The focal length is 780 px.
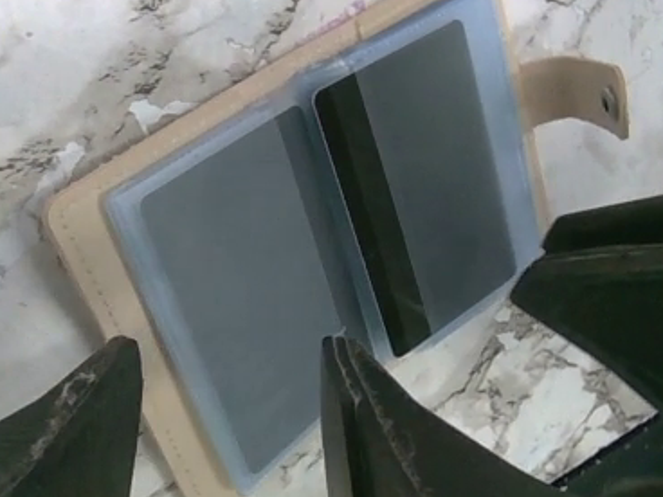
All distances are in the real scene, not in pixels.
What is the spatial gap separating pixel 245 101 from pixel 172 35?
0.03 metres

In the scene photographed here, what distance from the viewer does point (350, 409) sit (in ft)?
0.34

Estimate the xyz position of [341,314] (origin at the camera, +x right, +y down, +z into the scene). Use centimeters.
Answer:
(0.2, 1.9, 22.4)

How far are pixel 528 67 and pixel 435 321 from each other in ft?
0.30

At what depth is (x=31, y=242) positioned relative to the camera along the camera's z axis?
0.558ft

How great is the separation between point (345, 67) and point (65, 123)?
7.5 centimetres

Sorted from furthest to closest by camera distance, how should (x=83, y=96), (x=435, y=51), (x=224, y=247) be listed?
(x=435, y=51), (x=224, y=247), (x=83, y=96)

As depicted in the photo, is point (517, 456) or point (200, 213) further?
point (517, 456)

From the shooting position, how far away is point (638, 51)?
307 mm

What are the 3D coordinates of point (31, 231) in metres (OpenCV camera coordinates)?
(-0.067, -0.004, 0.170)

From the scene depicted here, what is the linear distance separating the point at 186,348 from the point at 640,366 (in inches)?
4.34

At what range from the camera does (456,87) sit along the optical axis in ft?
0.76

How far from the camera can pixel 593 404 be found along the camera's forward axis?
0.34m

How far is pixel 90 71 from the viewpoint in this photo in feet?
0.56

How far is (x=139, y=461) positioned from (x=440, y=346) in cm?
11.2

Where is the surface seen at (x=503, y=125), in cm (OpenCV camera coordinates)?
(5.3, -3.8, 24.8)

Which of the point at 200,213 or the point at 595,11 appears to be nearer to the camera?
the point at 200,213

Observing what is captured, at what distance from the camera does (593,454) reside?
0.34 meters

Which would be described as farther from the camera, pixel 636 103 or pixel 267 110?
pixel 636 103

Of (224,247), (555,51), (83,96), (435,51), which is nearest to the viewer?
(83,96)

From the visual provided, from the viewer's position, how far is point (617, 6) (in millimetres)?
292

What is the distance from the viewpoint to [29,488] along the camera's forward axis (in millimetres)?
75

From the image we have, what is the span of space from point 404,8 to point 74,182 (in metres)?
0.11
